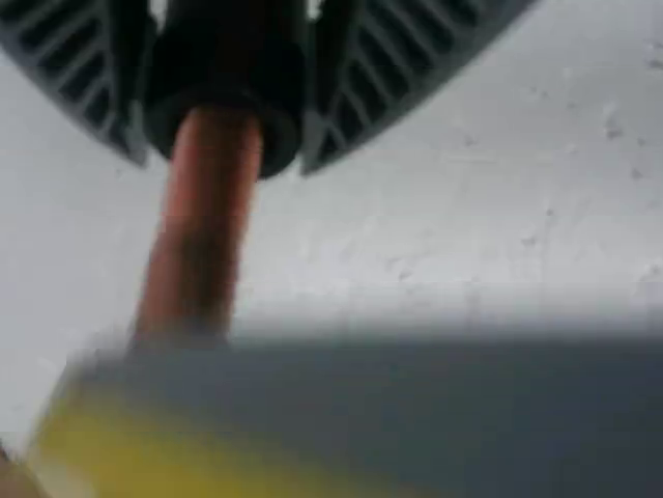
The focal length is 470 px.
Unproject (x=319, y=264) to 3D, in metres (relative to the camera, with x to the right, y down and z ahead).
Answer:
(-0.013, 0.008, 0.265)

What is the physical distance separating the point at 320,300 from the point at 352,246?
0.116ft

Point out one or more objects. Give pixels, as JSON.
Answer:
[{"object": "sleeve", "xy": [275, 129]}]

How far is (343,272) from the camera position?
0.869 feet

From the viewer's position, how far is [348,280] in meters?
0.265

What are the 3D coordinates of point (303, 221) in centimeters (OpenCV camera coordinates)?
(-2.3, -1.6, 26.6)

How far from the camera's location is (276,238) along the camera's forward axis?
0.265m

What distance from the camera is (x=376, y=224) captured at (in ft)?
0.863

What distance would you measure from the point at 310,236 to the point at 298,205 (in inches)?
0.72

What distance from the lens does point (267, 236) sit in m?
0.265

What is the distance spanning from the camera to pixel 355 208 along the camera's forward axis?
10.35 inches

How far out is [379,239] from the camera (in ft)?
0.866

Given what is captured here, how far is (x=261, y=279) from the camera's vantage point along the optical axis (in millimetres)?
261
